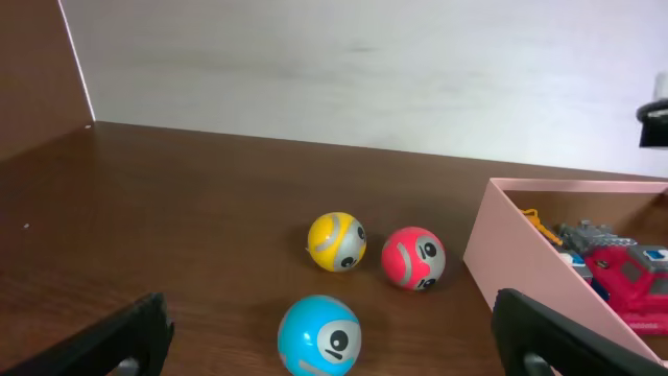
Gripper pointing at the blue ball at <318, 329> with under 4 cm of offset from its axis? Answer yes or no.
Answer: No.
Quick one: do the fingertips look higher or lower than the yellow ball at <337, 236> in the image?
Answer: Lower.
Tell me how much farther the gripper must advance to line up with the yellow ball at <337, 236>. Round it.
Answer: 20 cm.
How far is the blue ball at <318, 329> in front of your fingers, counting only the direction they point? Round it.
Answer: 9 cm.
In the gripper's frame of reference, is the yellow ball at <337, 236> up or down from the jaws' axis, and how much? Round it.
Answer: Down 11 cm.
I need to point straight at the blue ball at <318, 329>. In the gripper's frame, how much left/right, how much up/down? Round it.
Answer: Left 1 cm / down 11 cm.
